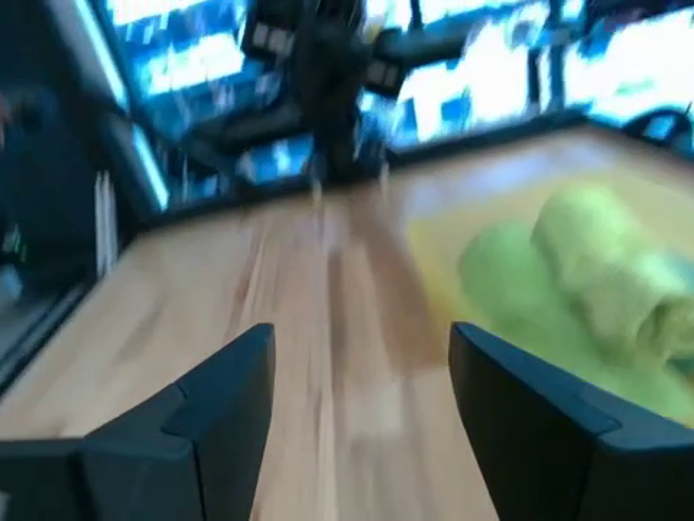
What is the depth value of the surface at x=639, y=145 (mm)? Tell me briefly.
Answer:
The depth of the surface at x=639, y=145 is 626 mm.
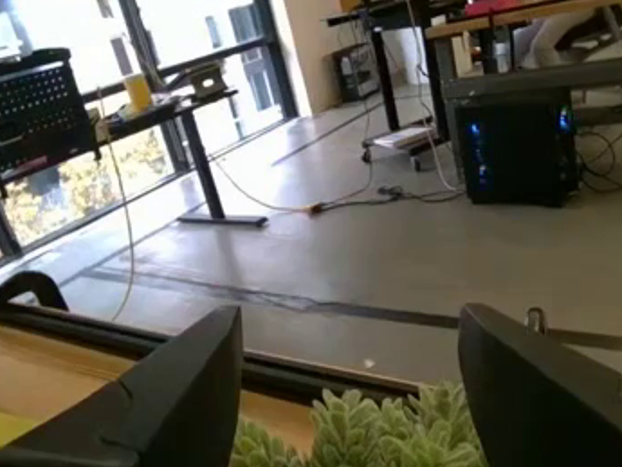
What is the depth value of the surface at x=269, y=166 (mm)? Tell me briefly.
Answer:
The depth of the surface at x=269, y=166 is 4531 mm.
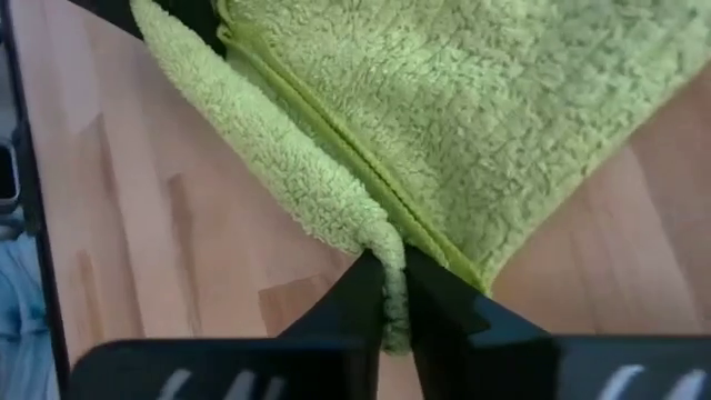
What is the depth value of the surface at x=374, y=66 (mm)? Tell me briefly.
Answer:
The depth of the surface at x=374, y=66 is 117 mm.
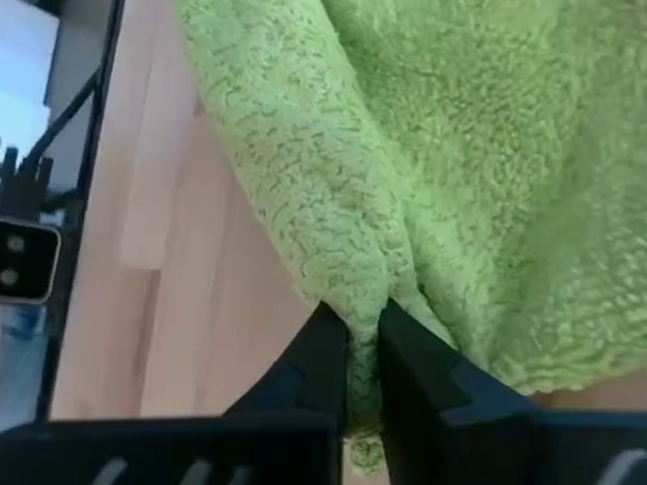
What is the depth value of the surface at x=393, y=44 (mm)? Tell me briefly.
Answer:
The depth of the surface at x=393, y=44 is 125 mm.
